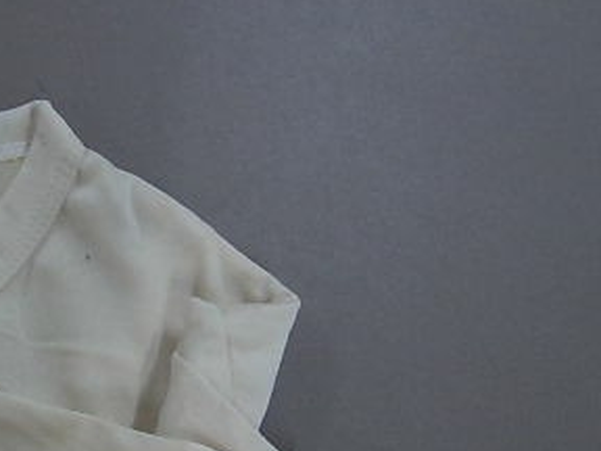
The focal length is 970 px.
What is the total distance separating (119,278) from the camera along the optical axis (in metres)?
0.29

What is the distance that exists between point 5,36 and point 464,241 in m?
0.16

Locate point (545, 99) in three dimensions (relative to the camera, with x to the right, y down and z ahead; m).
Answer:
(0.085, -0.044, 0.358)

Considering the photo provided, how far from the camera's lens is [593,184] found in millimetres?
354

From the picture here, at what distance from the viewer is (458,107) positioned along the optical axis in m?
0.35

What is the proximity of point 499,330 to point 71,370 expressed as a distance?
14.0 cm

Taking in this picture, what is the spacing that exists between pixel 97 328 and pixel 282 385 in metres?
0.06

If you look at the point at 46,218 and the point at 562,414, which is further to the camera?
the point at 562,414

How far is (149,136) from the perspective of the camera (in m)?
0.31

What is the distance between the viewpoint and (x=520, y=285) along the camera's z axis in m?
0.33

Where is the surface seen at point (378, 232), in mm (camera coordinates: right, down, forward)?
(25, 3, 324)

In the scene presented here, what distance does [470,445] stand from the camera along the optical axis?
1.024 ft

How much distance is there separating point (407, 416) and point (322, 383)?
0.096 ft

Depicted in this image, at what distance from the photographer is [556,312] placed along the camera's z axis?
1.099 feet

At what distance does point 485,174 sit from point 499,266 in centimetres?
3.2

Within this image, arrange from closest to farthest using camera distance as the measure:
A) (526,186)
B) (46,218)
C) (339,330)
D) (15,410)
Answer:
(15,410)
(46,218)
(339,330)
(526,186)

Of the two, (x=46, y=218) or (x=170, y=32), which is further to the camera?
(x=170, y=32)

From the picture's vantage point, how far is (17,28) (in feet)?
1.00

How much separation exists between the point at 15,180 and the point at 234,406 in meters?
0.10

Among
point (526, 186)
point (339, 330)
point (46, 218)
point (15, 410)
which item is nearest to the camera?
point (15, 410)

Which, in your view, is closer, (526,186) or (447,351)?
(447,351)

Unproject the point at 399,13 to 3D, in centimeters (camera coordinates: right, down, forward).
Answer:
(3.4, -7.3, 35.0)

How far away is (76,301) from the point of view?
28.6 centimetres
